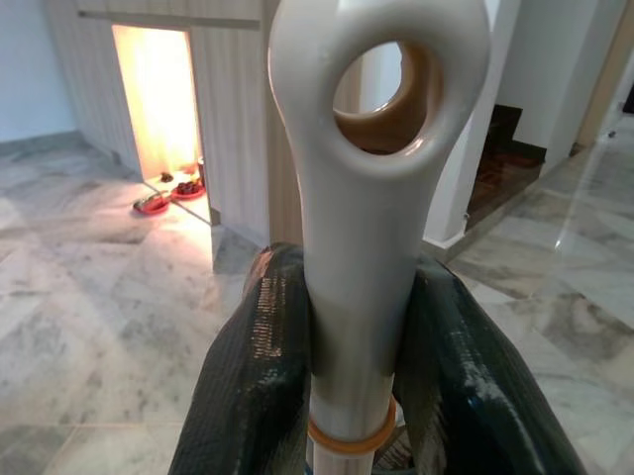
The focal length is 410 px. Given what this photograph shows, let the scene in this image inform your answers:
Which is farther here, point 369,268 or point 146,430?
point 146,430

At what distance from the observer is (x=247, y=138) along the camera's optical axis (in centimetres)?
131.7

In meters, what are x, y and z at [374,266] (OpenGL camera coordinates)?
(0.009, -0.005, -0.066)

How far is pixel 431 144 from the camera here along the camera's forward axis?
0.202 feet

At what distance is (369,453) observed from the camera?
105 millimetres

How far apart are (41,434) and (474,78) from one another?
1.15 metres

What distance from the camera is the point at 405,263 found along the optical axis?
68 millimetres

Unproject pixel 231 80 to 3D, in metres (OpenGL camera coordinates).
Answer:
(-0.285, 0.489, -1.271)

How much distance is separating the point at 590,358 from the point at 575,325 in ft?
0.48

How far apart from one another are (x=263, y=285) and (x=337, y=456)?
0.205 feet

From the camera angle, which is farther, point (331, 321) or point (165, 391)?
point (165, 391)

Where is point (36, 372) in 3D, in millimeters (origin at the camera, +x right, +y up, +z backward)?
(-727, -351, -1021)

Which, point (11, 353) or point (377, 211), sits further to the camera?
point (11, 353)

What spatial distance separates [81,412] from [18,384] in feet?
0.66

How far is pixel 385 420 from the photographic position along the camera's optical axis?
0.10 m

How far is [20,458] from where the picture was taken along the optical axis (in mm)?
849

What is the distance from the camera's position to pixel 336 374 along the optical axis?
0.08 m

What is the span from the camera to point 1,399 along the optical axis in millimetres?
956

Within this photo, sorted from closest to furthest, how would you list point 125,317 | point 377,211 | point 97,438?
point 377,211
point 97,438
point 125,317

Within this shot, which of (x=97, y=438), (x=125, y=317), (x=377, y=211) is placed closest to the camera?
(x=377, y=211)

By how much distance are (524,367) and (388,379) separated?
1.24 inches

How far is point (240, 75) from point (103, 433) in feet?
3.35

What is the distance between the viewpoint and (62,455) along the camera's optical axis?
2.805ft
